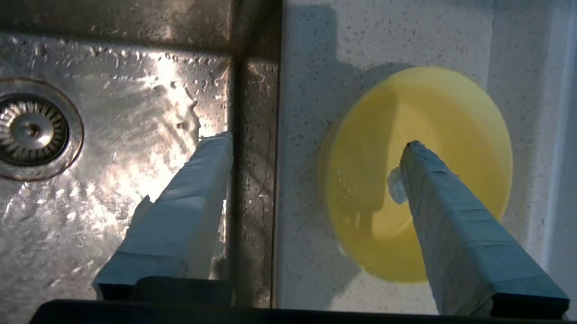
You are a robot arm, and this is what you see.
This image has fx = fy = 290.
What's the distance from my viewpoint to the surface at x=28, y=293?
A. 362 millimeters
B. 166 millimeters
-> A
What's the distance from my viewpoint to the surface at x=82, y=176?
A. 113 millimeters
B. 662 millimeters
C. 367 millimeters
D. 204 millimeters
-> C
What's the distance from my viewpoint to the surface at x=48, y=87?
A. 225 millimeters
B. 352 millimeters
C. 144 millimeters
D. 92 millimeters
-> B
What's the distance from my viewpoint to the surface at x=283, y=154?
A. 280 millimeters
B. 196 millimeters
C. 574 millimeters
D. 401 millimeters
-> B
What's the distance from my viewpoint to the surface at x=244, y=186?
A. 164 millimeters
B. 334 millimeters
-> B
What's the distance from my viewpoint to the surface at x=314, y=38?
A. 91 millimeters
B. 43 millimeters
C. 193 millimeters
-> C
